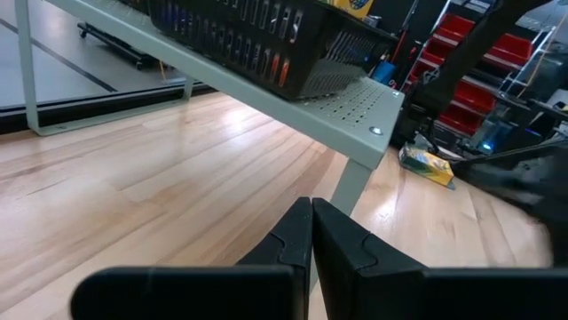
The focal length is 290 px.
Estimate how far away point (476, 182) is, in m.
0.61
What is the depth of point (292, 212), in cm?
9.0
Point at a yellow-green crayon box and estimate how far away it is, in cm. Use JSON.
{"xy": [419, 161], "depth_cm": 56.0}
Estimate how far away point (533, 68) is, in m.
3.33
